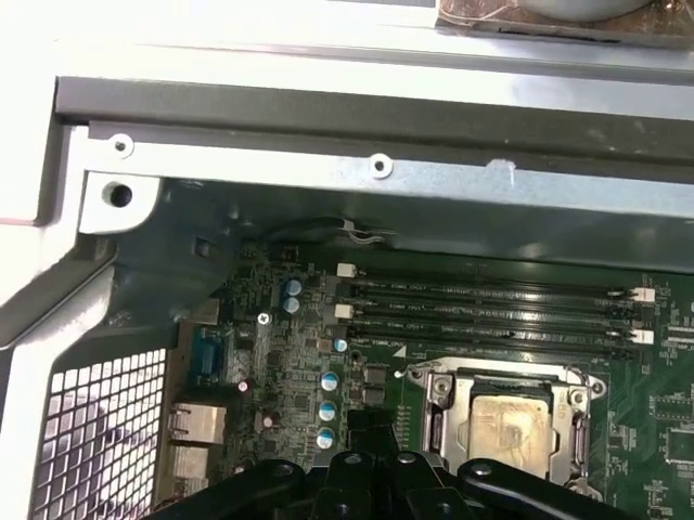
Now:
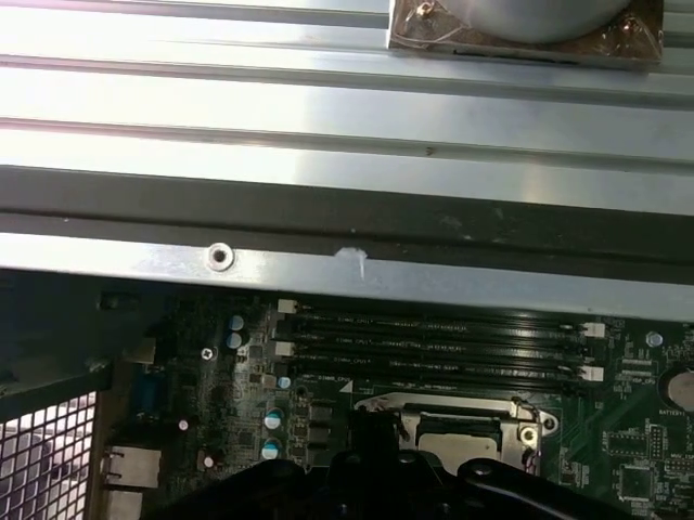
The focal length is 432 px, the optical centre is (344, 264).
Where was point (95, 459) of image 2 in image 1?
[165, 415]
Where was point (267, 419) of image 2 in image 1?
[324, 382]
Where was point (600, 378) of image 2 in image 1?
[650, 341]
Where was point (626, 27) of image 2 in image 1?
[668, 6]
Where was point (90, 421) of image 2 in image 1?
[161, 377]
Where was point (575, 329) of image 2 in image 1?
[625, 295]
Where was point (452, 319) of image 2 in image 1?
[503, 285]
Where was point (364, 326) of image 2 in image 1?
[418, 292]
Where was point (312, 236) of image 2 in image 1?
[465, 149]
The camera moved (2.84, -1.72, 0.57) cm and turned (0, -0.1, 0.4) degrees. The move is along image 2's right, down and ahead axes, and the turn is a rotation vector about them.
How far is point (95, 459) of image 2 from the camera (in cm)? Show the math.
In image 1: (165, 415)
Lens distortion: small
Without the rotation = (165, 415) rotated by (0, 0.1, -0.4) degrees = (167, 416)
Parallax in x = 167 - 95 = 72 px
Pixels from centre = 167 - 344 = -177 px
Depth = (focal length · move right - pixels from centre · move ahead) / parallax = (432 · 2.84 - (-177) · 0.57) / 72 = (1226.88 - (-100.89)) / 72 = 1327.77 / 72 = 18.4 cm
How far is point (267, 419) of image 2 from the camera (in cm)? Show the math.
In image 1: (324, 382)
Lens distortion: small
Without the rotation = (324, 382) rotated by (0, 0.1, -0.4) degrees = (326, 382)
Parallax in x = 326 - 267 = 59 px
Pixels from centre = 326 - 344 = -18 px
Depth = (focal length · move right - pixels from centre · move ahead) / parallax = (432 · 2.84 - (-18) · 0.57) / 59 = (1226.88 - (-10.26)) / 59 = 1237.14 / 59 = 21.0 cm
